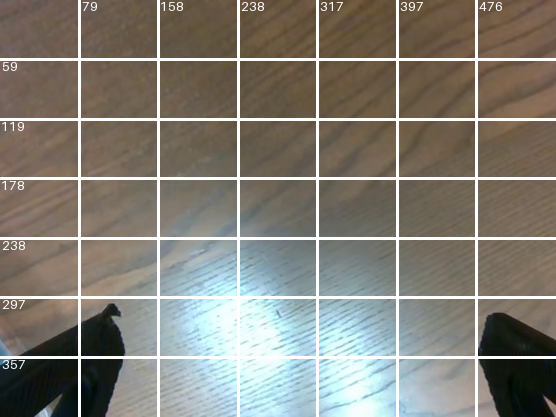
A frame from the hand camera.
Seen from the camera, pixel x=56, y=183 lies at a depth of 26.3 cm.
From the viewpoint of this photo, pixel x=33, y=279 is 28.2 cm away.
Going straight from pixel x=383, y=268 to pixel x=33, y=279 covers 25.8 cm.
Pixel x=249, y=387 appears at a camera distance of 30.7 cm.
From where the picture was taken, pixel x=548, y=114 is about 24.7 cm away.
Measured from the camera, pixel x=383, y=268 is 27.8 cm away.
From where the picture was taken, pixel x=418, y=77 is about 24.1 cm away.
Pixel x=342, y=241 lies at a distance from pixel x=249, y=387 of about 14.4 cm.
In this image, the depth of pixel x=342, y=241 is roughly 27.2 cm.
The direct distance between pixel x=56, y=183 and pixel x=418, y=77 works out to 25.4 cm.
